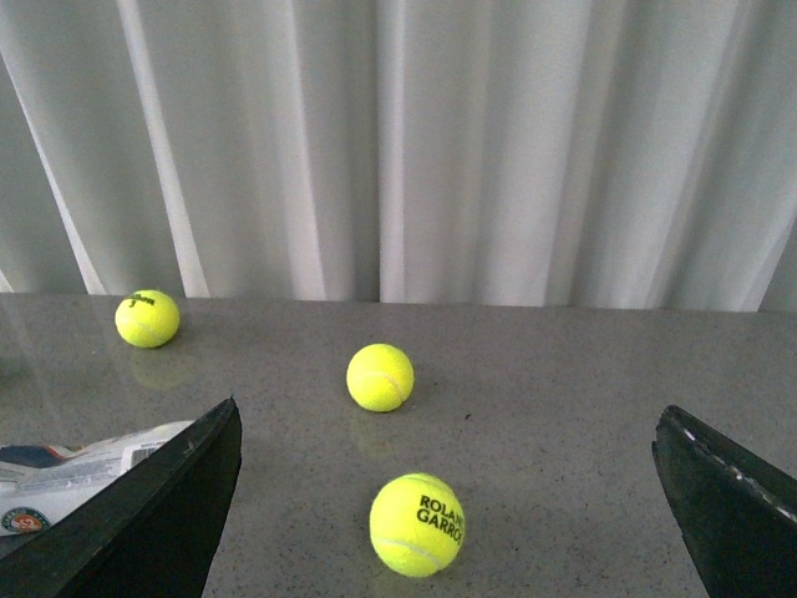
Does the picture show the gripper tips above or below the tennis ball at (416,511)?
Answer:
above
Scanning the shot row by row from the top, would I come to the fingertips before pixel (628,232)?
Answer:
no
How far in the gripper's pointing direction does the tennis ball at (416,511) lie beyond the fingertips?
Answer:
14.1 cm
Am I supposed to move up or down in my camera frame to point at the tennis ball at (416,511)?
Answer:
down
